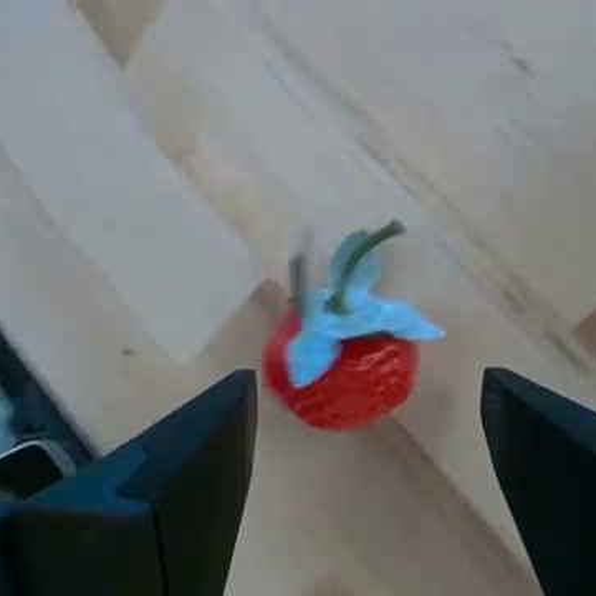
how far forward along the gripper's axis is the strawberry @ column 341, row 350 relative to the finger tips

Around 0.6 cm

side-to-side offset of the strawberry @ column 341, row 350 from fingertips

0.6 cm left

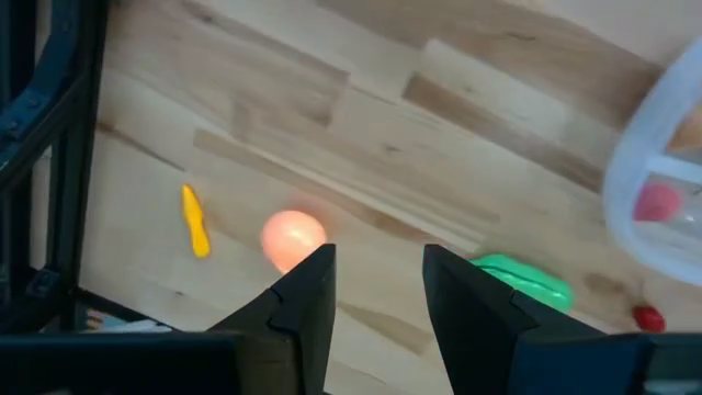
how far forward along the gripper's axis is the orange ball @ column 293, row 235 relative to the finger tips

Around 15.0 cm

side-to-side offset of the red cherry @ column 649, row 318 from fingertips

23.5 cm right

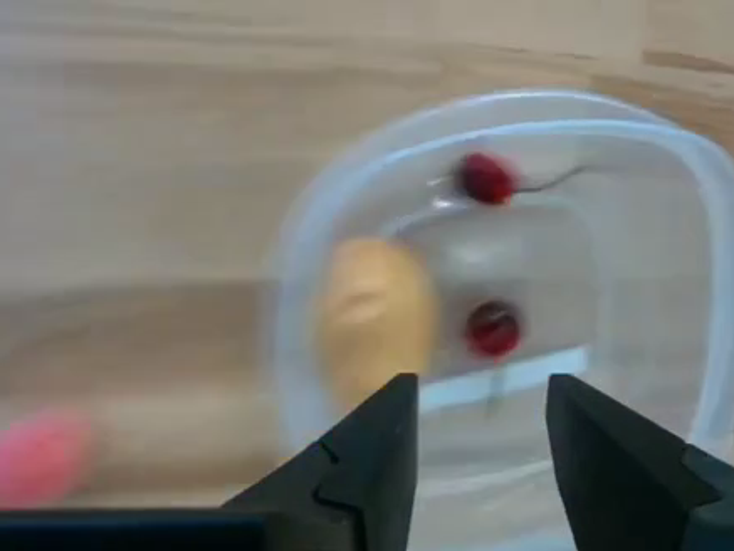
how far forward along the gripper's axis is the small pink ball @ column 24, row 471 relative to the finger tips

Around 6.7 cm

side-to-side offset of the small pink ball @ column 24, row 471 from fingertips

16.4 cm left

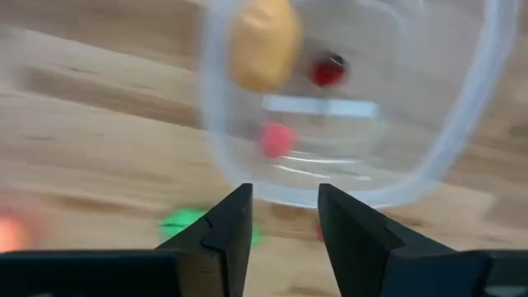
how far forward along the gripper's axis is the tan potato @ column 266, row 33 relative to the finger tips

Around 6.2 cm

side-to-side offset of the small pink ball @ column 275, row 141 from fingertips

0.3 cm left

